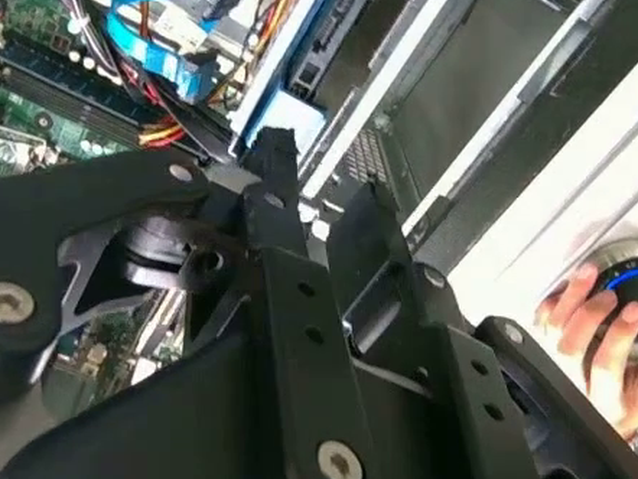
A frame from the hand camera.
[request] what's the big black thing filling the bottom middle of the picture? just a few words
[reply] a robot gripper
[request] How far away from the viewer does the point at (440, 230) sit? Reply in plain English.
[reply] It's roughly 22.6 cm from the lens.
[request] Is the round knob at pixel (635, 286) in excess of 20 cm from the lens? Yes or no?
[reply] yes
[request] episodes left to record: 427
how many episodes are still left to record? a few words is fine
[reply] 427 episodes
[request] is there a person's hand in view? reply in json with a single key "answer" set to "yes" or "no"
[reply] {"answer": "yes"}
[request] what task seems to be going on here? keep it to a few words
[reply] working inside an open computer
